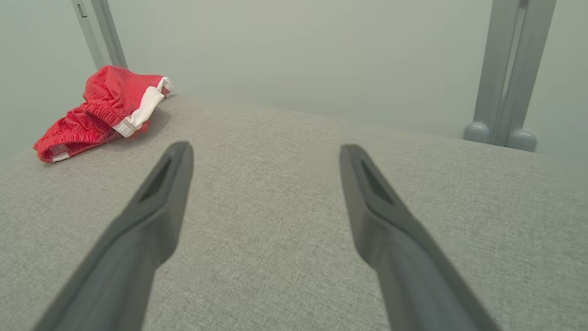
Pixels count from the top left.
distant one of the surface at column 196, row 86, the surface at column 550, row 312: The surface at column 196, row 86
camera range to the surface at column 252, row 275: 272 mm
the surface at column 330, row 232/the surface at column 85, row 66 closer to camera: The surface at column 330, row 232
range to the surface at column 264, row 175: 365 mm
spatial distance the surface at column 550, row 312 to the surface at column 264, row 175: 231 mm
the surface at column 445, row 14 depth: 599 mm
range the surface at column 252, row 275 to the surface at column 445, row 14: 534 mm
